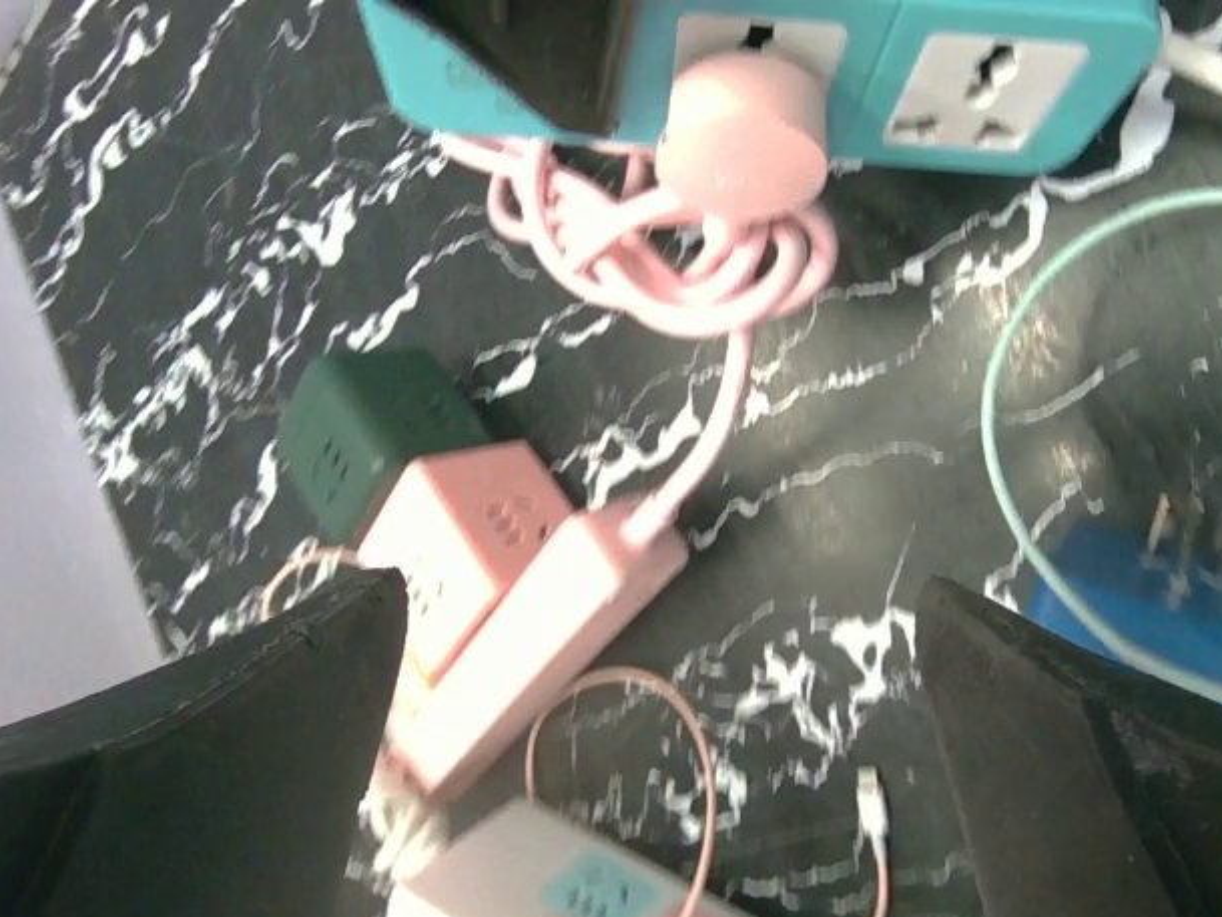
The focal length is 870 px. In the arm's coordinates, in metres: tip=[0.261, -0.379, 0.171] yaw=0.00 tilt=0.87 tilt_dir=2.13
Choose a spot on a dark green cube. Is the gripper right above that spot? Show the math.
Dark green cube: at (382, 412)
Spot straight below the gripper: (913, 477)
Offset right in the picture: about -0.182 m
Offset up in the picture: about 0.016 m
Picture right, in the arm's axes = (cos(yaw), sin(yaw)) = (cos(0.00), sin(0.00)) = (1.000, 0.000)
Picture up, in the arm's axes = (-sin(yaw), cos(yaw)) = (0.000, 1.000)
Move = offset right * picture right + offset up * picture up = -0.182 * (1.000, 0.000) + 0.016 * (0.000, 1.000) = (-0.182, 0.016) m
Goal = tip + move = (0.261, -0.379) + (-0.182, 0.016) = (0.079, -0.363) m
Length of the move = sqrt((-0.182)^2 + 0.016^2) = 0.183 m
Lined up (within 0.02 m)? 0.183 >= 0.02, so no
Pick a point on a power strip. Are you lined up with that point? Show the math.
Power strip: at (534, 893)
Spot straight below the gripper: (913, 477)
Offset right in the picture: about -0.121 m
Offset up in the picture: about -0.164 m
Picture right, in the arm's axes = (cos(yaw), sin(yaw)) = (cos(0.00), sin(0.00)) = (1.000, 0.000)
Picture up, in the arm's axes = (-sin(yaw), cos(yaw)) = (0.000, 1.000)
Move = offset right * picture right + offset up * picture up = -0.121 * (1.000, 0.000) + (-0.164) * (0.000, 1.000) = (-0.121, -0.164) m
Goal = tip + move = (0.261, -0.379) + (-0.121, -0.164) = (0.140, -0.543) m
Length of the move = sqrt((-0.121)^2 + (-0.164)^2) = 0.204 m
Lined up (within 0.02 m)? 0.204 >= 0.02, so no
